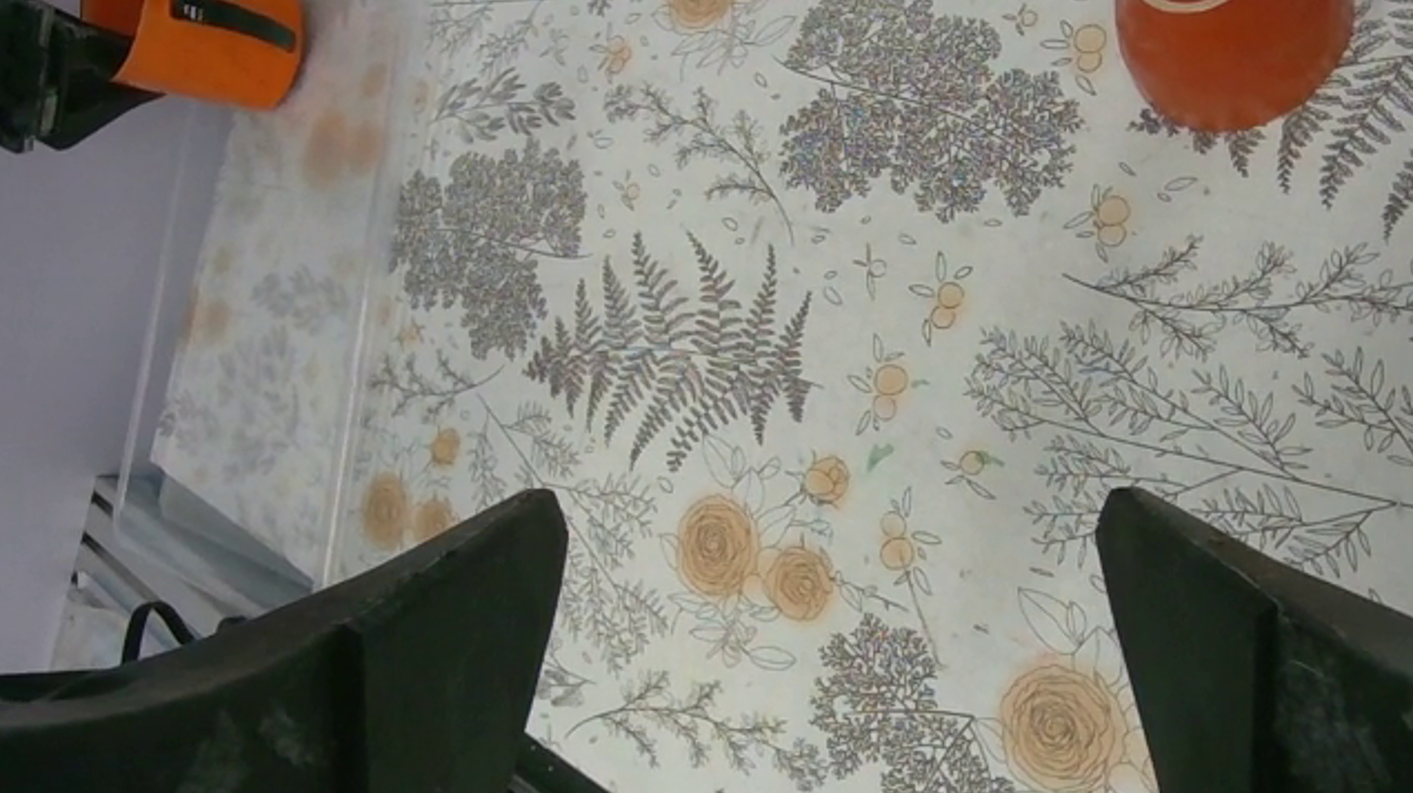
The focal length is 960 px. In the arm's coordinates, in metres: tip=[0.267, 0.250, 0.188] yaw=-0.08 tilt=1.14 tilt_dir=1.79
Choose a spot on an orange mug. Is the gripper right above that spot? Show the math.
Orange mug: at (1236, 14)
Going straight down, the gripper lands at: (1143, 536)
Gap right in the picture ≈ 0.047 m
Gap up in the picture ≈ 0.130 m
Picture right, in the arm's axes = (cos(yaw), sin(yaw)) = (cos(-0.08), sin(-0.08)) = (0.997, -0.080)
Picture up, in the arm's axes = (-sin(yaw), cos(yaw)) = (0.080, 0.997)
Move = gap right * picture right + gap up * picture up = 0.047 * (0.997, -0.080) + 0.130 * (0.080, 0.997) = (0.057, 0.126) m
Goal = tip + move = (0.267, 0.250) + (0.057, 0.126) = (0.324, 0.376) m
Distance to move = sqrt(0.057^2 + 0.126^2) = 0.138 m
Lined up (within 0.02 m)? 0.138 >= 0.02, so no
